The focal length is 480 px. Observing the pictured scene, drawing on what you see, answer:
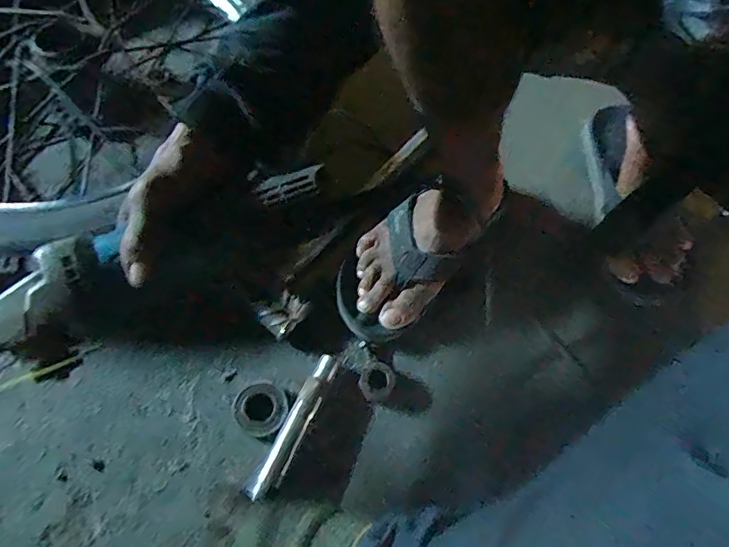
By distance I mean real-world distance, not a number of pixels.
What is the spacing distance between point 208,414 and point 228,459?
0.047 m

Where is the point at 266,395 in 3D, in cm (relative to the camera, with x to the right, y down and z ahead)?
(-9.2, 11.4, 44.4)

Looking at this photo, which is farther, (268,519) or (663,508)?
(268,519)

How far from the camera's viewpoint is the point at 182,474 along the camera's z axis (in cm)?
42.4

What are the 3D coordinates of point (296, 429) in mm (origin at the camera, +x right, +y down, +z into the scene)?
(-61, 139, 426)

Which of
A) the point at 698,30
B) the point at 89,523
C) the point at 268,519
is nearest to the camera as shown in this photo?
the point at 698,30

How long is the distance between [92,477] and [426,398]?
307mm

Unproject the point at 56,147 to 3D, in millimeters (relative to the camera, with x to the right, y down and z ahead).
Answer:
(-362, -148, 560)

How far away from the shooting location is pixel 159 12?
64.7 cm

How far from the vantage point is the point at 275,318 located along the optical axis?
0.469 meters

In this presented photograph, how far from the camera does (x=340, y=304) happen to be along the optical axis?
0.486 m

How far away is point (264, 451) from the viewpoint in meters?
0.436

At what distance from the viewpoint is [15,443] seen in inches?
16.94

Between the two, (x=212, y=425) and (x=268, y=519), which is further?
(x=212, y=425)

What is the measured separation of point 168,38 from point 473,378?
1.927 ft

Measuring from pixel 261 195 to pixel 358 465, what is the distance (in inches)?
10.19

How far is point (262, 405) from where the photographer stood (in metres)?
0.440

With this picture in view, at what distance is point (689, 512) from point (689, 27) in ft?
0.609

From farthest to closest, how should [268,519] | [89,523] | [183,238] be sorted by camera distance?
[183,238], [89,523], [268,519]

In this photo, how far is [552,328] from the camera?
1.681ft

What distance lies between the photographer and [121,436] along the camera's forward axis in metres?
0.436

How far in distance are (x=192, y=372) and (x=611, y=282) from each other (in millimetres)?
451

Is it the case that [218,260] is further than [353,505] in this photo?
Yes
